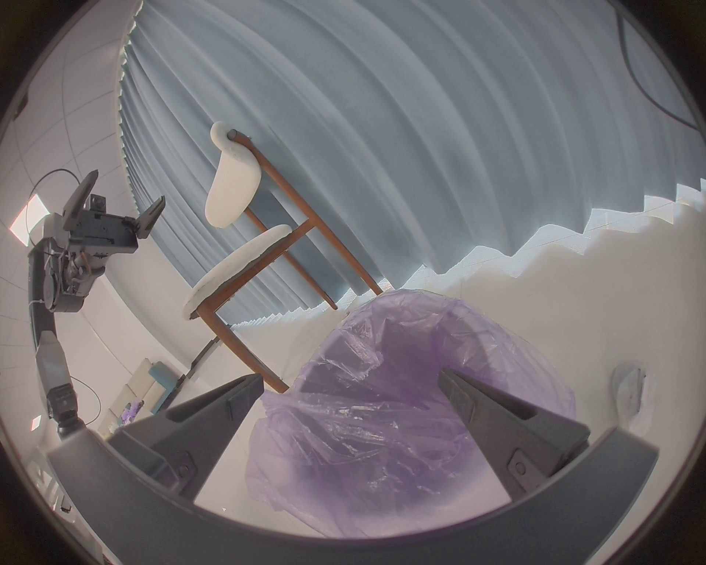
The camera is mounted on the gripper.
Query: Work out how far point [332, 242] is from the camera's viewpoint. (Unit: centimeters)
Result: 55.7 centimeters
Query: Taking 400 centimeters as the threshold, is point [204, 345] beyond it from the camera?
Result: No
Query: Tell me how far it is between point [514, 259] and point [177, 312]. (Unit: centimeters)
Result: 400.9 centimeters
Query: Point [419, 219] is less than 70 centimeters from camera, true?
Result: Yes
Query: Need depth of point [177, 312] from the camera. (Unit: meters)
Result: 2.488 meters
